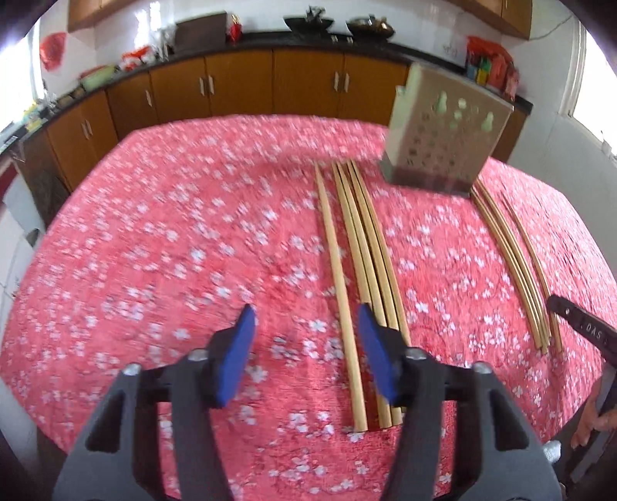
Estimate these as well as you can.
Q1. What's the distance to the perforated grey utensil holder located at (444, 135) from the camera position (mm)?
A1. 201 mm.

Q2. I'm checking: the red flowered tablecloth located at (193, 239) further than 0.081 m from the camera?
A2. Yes.

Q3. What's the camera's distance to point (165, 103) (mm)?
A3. 1052 mm.

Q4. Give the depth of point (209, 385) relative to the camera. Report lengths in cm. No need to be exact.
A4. 7 cm.

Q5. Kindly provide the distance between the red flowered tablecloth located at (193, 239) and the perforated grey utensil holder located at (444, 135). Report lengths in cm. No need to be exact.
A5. 27 cm.

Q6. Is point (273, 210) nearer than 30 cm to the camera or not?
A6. Yes.

